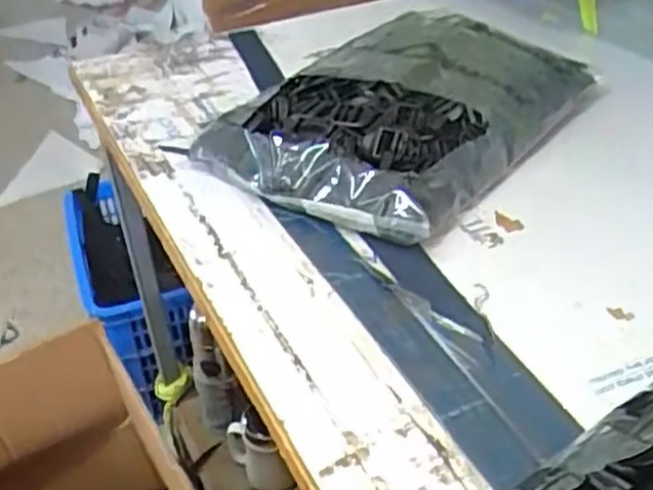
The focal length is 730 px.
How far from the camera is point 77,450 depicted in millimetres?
1019

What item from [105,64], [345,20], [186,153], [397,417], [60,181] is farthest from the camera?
[60,181]

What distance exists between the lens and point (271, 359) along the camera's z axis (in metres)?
0.510

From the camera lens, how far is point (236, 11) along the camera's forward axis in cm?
125.5

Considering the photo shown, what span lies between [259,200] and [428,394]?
25.3 cm

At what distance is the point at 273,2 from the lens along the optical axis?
1268 mm

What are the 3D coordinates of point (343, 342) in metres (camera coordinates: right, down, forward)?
(0.012, 0.070, 0.525)

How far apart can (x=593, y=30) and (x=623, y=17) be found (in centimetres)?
9.3

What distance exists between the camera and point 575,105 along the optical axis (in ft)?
2.525

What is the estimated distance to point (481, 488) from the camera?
16.72 inches

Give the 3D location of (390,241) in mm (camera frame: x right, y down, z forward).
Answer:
(53, -3, 589)

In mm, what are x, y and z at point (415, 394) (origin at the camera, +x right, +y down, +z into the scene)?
(59, 99, 478)

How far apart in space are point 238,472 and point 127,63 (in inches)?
23.41

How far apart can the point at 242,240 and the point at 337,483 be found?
0.267 meters

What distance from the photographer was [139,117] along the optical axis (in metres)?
0.801

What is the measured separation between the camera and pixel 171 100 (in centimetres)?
82.6

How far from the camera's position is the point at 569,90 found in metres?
0.769

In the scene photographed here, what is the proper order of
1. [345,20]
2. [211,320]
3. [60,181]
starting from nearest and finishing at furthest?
[211,320] < [345,20] < [60,181]

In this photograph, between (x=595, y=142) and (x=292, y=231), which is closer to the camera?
(x=292, y=231)

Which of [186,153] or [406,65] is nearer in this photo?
[186,153]

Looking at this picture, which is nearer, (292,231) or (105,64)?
(292,231)

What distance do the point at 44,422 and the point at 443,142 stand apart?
0.576 m

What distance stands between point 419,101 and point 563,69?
7.56 inches
